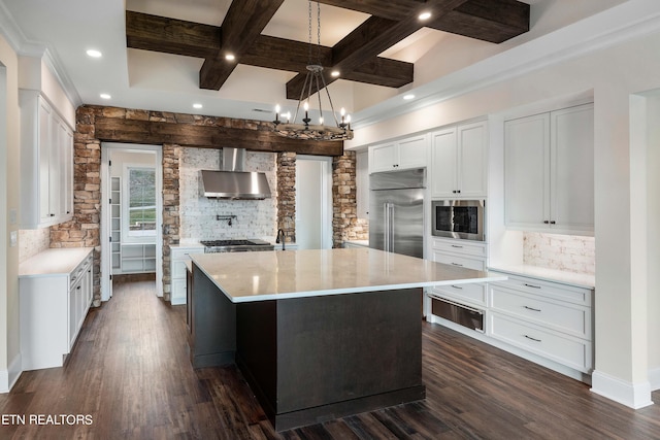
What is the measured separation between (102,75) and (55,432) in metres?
3.34

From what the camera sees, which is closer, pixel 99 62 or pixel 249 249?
pixel 99 62

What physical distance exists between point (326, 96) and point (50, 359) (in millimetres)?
4253

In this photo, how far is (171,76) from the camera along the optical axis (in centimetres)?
488

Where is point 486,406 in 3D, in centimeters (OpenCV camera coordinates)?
(111, 133, 299)

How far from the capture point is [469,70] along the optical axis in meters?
4.07

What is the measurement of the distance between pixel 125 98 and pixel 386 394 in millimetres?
4573

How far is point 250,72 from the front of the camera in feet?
17.3

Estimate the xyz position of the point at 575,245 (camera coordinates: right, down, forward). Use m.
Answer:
(2.32, 0.24, 3.98)

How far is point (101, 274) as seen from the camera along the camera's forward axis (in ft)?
19.6

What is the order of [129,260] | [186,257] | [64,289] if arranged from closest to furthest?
[64,289] < [186,257] < [129,260]

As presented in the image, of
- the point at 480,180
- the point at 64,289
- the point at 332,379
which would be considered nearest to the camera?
the point at 332,379

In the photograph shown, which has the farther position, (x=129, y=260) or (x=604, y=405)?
(x=129, y=260)

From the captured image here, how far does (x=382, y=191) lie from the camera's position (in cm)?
602

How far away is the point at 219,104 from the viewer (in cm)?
549

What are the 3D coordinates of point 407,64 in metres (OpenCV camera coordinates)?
(0.86, -1.72, 4.64)

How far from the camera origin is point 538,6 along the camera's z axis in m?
3.32

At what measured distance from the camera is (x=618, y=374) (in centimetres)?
309

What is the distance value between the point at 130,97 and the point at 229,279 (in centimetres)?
358

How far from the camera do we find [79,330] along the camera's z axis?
4.63 m

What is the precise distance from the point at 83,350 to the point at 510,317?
164 inches

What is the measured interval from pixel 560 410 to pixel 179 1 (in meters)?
4.34

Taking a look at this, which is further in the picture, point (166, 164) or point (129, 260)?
point (129, 260)
